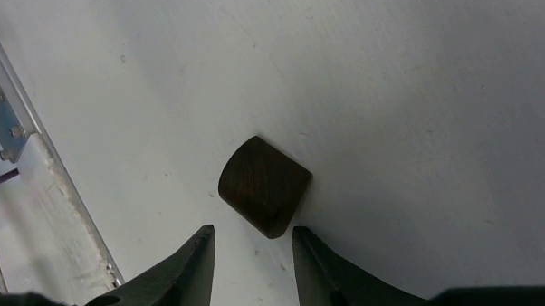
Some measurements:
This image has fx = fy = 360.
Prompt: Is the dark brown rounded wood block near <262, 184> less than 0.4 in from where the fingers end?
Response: no

